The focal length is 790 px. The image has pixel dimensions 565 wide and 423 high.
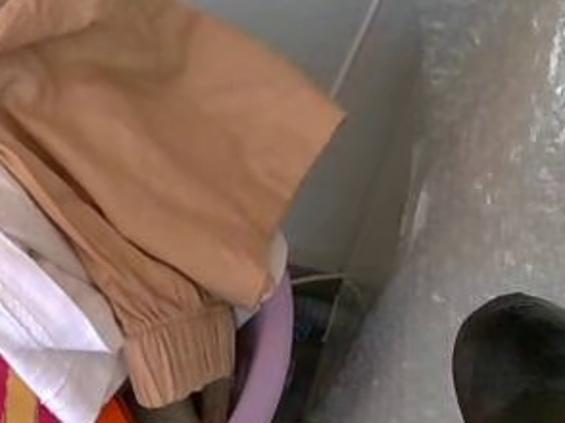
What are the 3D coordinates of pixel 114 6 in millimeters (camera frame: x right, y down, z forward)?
(-68, -83, 322)

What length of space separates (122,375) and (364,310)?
0.165 m

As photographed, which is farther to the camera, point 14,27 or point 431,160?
point 431,160

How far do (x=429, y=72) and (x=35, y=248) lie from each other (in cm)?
16.9

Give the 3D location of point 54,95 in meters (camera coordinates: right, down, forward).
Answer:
(-0.090, -0.046, 0.310)

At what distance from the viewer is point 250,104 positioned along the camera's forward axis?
0.384m

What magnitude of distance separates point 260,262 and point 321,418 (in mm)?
189

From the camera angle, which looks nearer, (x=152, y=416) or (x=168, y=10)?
(x=152, y=416)

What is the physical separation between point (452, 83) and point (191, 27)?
141 millimetres

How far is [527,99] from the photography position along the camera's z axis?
28.4 cm

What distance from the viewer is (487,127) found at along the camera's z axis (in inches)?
11.97

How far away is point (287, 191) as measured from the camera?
0.370 metres

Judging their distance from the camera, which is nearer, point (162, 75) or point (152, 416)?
point (152, 416)

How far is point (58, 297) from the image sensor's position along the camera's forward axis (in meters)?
0.241

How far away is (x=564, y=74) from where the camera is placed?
0.269m

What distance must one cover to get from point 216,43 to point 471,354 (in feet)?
1.037

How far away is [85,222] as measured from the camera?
0.919 ft

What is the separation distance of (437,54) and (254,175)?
9.6 cm

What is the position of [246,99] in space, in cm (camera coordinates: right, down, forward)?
(-1.8, -5.3, 38.6)

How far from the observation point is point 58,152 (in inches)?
11.58

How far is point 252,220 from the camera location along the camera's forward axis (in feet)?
1.110

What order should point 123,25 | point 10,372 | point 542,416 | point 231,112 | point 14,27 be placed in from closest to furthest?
point 542,416
point 10,372
point 14,27
point 123,25
point 231,112

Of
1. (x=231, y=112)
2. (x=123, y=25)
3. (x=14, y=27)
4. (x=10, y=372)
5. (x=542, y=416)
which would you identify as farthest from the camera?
(x=231, y=112)
